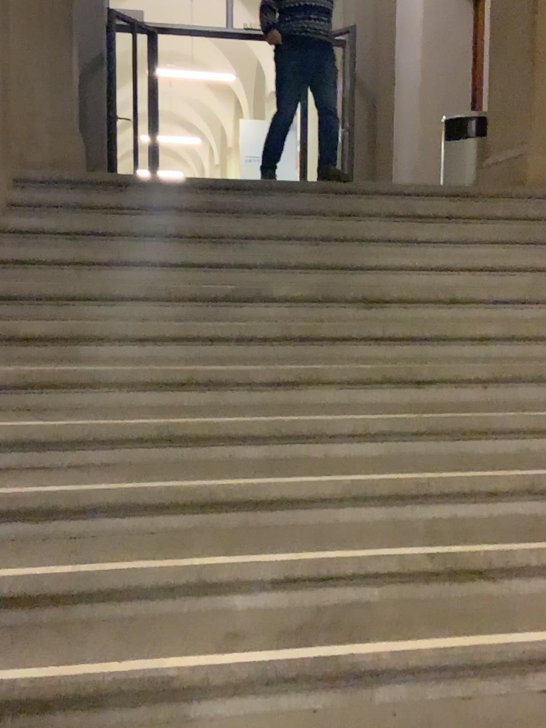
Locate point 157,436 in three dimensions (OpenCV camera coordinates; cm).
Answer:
(-41, 25, 329)

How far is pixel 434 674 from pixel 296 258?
2.49 meters

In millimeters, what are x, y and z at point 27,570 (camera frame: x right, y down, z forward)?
(-688, 578, 2637)

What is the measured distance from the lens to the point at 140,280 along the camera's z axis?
165 inches

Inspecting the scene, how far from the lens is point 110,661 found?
93.2 inches

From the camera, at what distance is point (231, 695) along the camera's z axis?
2428 millimetres

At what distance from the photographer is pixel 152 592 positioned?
2.65 metres

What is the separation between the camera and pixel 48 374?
3509 millimetres

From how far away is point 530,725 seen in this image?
2.35m

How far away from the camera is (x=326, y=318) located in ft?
13.3

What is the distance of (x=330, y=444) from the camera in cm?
334

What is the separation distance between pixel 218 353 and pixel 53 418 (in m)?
0.74

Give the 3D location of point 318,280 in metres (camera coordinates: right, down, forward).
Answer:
(0.21, -0.40, 4.36)

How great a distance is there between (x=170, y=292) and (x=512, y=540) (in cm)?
190

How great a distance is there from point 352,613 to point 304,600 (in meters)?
0.14

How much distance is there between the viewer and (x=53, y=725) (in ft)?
7.49
